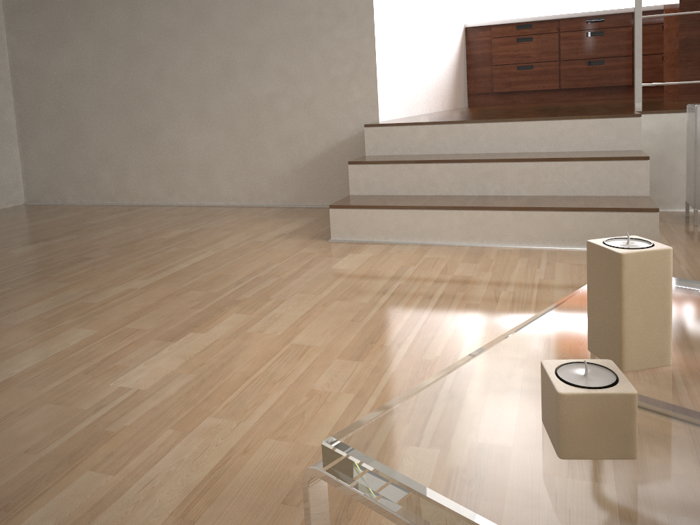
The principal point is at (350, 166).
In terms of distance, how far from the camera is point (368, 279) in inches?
74.7

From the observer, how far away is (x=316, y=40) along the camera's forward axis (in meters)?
3.16

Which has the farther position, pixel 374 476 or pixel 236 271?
pixel 236 271

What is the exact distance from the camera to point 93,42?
12.0 feet

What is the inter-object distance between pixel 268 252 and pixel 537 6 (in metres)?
4.85

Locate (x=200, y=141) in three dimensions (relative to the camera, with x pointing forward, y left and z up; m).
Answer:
(3.48, 0.87, 0.15)

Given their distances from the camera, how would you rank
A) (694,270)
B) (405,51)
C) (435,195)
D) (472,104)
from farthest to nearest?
(472,104)
(405,51)
(435,195)
(694,270)

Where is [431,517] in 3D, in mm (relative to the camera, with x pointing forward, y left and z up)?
(473, -64, -277)

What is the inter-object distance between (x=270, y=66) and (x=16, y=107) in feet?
6.15

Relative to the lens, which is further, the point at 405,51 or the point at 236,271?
the point at 405,51

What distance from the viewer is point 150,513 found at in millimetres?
849

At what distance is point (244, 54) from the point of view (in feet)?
10.9

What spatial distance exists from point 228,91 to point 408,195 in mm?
1360

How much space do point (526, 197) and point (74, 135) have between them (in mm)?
2845

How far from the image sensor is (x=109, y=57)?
11.9 feet

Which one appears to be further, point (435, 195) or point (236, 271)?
point (435, 195)

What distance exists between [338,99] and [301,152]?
1.18 ft

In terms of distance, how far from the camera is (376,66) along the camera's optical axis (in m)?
3.07

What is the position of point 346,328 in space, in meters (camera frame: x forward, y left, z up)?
(1.50, 0.01, -0.41)

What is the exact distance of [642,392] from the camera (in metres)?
0.62

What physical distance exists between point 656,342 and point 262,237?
81.0 inches

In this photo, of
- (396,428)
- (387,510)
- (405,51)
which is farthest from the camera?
(405,51)

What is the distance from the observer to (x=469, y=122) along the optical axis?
270 cm
